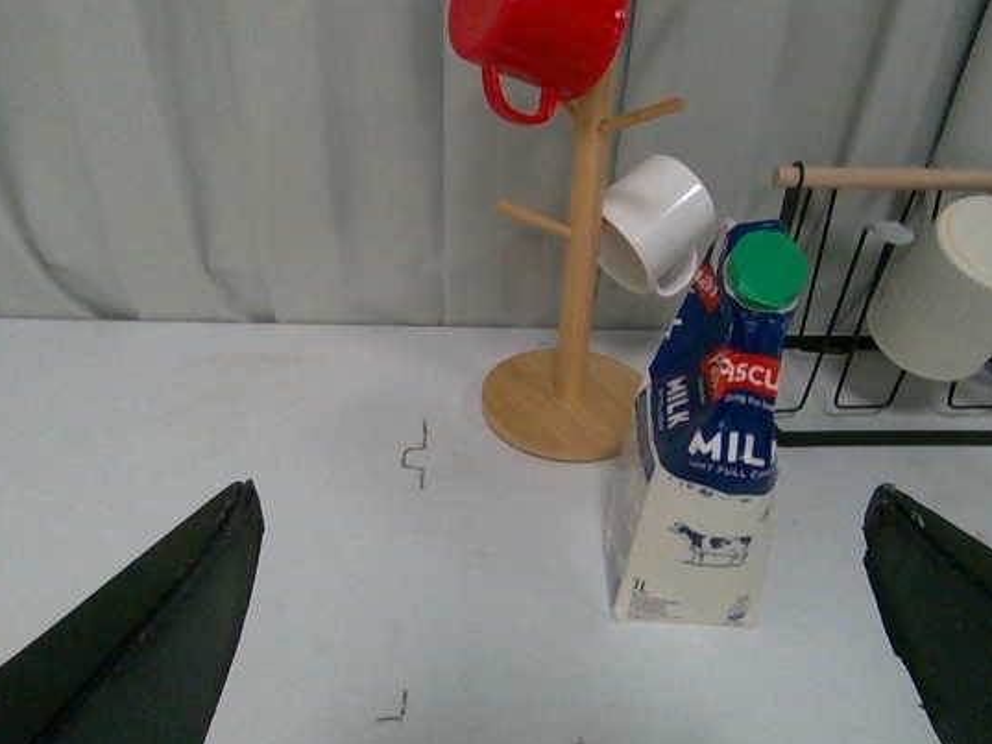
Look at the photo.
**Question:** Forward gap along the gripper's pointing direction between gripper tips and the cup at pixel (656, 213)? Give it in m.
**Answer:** Roughly 0.363 meters.

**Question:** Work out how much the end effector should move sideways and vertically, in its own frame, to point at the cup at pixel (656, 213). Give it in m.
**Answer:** Move 0.102 meters right and 0.097 meters down.

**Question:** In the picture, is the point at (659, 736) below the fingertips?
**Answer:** Yes.

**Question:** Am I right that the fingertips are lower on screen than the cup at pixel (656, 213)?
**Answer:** Yes.

